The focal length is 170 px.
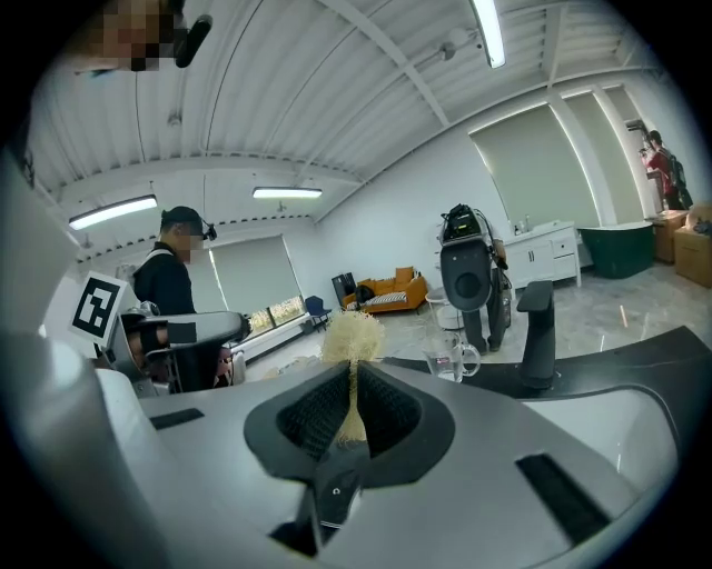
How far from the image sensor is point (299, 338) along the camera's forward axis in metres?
3.51

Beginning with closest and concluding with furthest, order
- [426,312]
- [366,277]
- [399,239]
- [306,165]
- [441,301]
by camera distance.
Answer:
1. [441,301]
2. [306,165]
3. [426,312]
4. [399,239]
5. [366,277]

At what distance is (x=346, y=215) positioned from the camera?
376.0cm

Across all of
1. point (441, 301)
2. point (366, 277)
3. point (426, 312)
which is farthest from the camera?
point (366, 277)

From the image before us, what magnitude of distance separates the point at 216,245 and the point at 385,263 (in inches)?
142.57

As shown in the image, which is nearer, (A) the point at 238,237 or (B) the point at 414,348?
(B) the point at 414,348

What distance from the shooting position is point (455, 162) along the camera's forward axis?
2091mm

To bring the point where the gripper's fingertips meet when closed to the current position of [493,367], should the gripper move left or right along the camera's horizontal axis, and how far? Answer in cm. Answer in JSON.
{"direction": "right", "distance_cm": 30.0}

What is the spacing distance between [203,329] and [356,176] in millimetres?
3578

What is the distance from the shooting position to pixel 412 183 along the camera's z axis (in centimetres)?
263.2

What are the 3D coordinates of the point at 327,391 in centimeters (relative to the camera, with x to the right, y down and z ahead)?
(-1.7, 6.5, 8.7)

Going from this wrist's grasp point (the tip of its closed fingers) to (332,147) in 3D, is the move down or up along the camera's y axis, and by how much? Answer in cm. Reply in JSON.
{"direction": "up", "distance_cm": 199.9}

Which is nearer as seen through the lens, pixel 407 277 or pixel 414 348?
pixel 414 348

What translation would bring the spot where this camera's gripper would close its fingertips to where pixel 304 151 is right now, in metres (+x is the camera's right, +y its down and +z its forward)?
(-0.716, -1.861, 1.849)

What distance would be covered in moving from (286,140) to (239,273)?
2772mm

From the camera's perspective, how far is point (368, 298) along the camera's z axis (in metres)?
3.31

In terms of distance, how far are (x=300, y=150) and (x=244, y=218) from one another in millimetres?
2020

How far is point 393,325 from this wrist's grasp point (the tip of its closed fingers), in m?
2.65

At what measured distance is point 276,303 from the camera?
3639 millimetres

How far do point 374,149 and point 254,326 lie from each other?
13.570 ft

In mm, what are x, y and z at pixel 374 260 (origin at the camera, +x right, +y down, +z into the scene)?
(399, -438, 3615)

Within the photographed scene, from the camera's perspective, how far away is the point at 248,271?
10.918 feet

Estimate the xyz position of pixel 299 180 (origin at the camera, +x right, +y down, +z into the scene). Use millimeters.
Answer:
(-947, -1691, 2511)

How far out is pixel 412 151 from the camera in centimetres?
243.6

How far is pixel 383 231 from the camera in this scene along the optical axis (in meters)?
3.28

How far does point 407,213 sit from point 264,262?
3242mm

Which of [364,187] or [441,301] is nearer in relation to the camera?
[441,301]
